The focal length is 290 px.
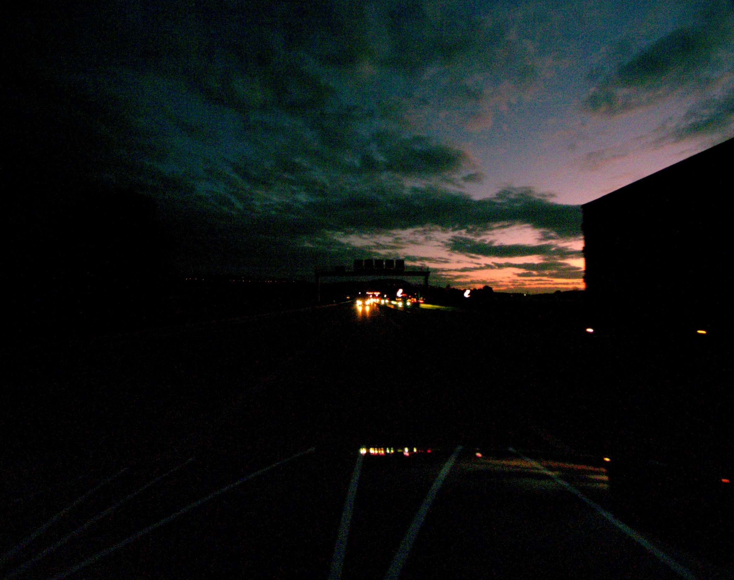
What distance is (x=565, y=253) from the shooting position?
27.7 feet

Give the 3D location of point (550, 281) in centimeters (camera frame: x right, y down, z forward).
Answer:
(577, -25, 908)

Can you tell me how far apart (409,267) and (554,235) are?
43645mm

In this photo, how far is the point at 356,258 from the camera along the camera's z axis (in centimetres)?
5140

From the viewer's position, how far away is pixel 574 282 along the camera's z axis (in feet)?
26.4

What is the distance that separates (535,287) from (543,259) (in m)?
0.98

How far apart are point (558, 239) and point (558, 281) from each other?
1.28 meters

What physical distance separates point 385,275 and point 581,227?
149 feet

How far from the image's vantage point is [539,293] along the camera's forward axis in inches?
380

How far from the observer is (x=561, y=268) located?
339 inches

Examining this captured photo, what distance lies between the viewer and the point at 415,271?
52.4m

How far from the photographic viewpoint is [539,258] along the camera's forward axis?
963 centimetres

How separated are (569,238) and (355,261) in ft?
151

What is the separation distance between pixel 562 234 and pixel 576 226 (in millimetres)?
522

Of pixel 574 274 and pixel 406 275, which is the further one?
pixel 406 275

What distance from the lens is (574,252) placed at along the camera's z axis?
806 centimetres

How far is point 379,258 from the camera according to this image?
53.7m

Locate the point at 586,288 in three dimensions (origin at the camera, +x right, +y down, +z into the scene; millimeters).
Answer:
(5842, -42, 7661)

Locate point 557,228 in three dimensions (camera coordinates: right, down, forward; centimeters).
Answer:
(577, -184, 877)
